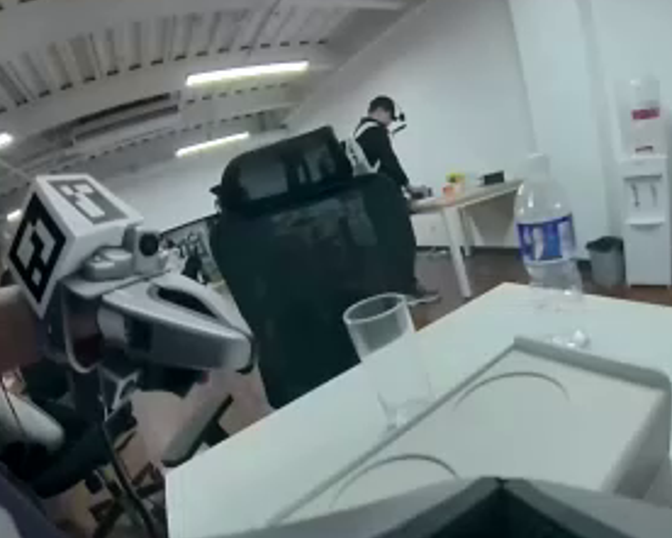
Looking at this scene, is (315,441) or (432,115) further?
(432,115)

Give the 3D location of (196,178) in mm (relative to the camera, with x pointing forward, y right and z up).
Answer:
(5255, -1907, 1180)

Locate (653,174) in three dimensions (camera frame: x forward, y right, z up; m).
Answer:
(1.520, 1.719, 0.611)

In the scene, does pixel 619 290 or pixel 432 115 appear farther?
pixel 432 115

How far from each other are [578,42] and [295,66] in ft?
10.309

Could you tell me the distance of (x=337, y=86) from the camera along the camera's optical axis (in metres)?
4.651

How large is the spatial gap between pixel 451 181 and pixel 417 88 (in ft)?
3.657

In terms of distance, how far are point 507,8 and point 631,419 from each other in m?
3.306

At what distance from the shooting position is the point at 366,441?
357 mm

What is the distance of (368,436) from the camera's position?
1.194ft

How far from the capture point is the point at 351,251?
991 mm

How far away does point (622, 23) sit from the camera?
1639 millimetres

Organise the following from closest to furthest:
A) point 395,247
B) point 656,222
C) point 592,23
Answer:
point 395,247, point 656,222, point 592,23

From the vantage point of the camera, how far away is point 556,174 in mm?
2333

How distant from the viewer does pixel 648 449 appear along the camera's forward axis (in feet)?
0.484

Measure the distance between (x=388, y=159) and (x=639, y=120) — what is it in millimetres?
1640

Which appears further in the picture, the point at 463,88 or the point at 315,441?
the point at 463,88

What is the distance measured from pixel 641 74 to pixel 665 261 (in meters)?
1.258

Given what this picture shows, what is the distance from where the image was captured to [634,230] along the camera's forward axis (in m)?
1.712

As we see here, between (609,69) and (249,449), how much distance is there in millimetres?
2759

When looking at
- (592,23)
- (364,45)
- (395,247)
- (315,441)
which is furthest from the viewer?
(364,45)

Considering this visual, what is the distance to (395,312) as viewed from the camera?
32.0 centimetres

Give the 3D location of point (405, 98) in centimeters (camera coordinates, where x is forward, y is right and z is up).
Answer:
(370.1, 61.2, 177.6)
